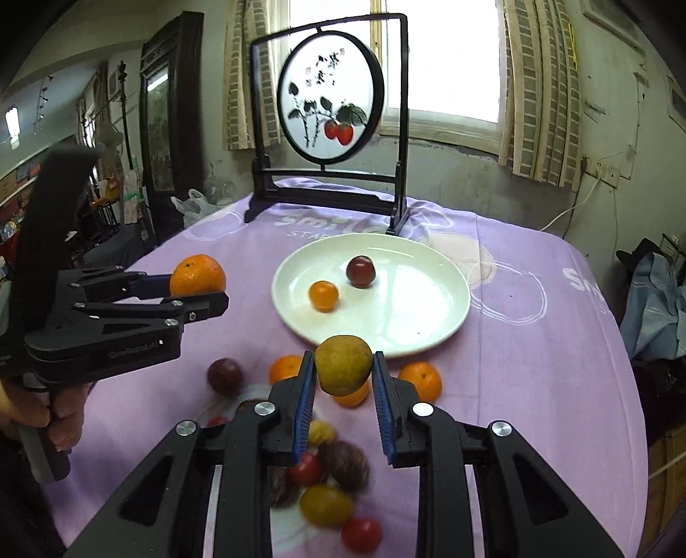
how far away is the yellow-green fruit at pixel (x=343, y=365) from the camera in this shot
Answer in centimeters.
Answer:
Around 10.2 centimeters.
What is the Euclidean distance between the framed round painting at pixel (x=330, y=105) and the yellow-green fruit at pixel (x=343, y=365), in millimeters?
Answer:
Just about 496 millimeters.
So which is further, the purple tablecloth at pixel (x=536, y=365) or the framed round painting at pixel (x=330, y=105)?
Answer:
That's the framed round painting.
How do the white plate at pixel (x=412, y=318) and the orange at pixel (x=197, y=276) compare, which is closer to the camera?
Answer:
I'd say the orange.
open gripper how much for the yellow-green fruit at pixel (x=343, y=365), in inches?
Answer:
About 0.9 inches, judging by the image.
